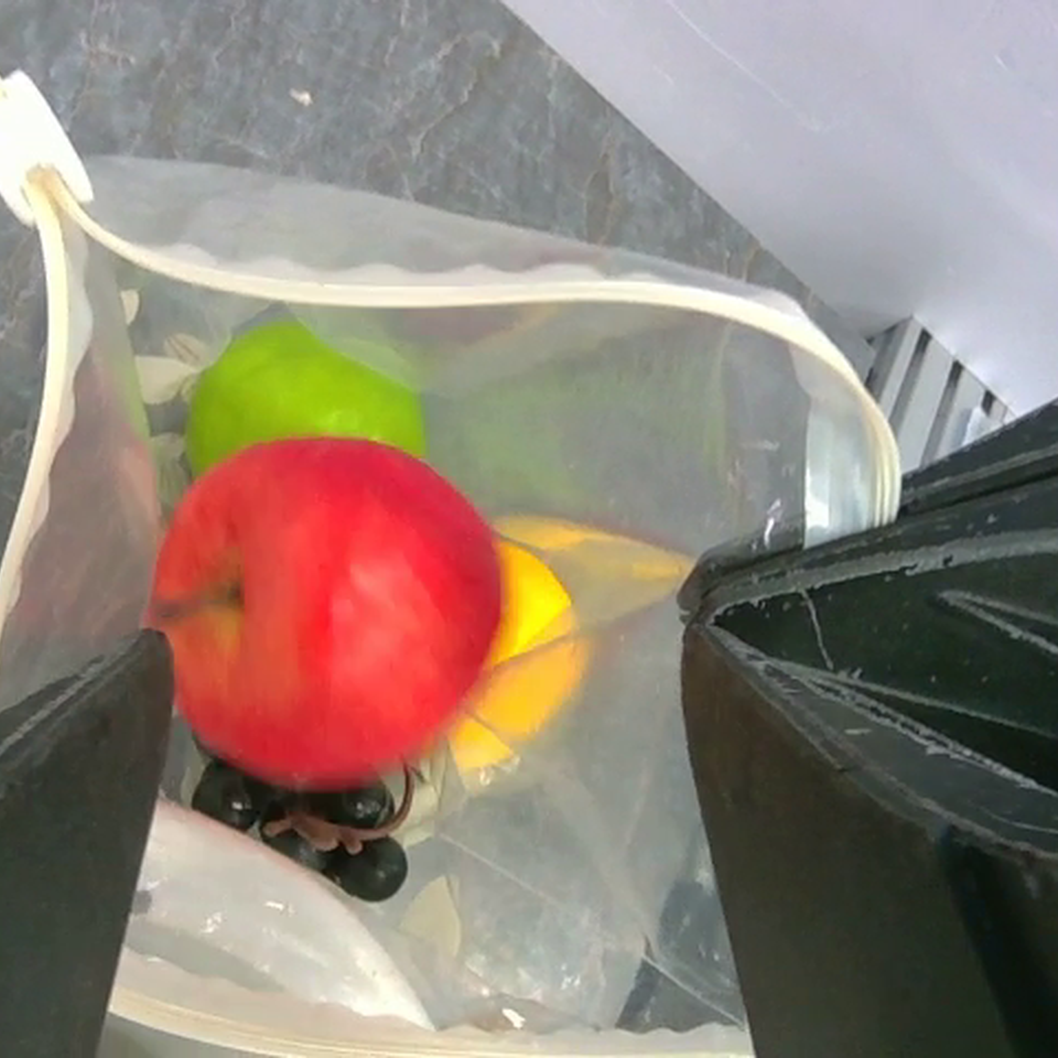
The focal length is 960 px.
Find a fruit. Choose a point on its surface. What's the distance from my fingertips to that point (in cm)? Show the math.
Where the fingertips would meet: at (423, 651), depth ≈ 14.9 cm
Fruit: at (281, 386), depth ≈ 29.9 cm
Ahead = object depth - fingertip depth = 29.9 - 14.9 = 15.0 cm
Right of the fingertips ≈ -4.7 cm
Down from the fingertips ≈ -6.4 cm
Straight-line distance = √(ahead² + right² + down²) = √(15.0² + (-4.7)² + (-6.4)²) = 17.0 cm
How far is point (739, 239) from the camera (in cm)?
53.6
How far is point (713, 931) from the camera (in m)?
0.394
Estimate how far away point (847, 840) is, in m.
0.090
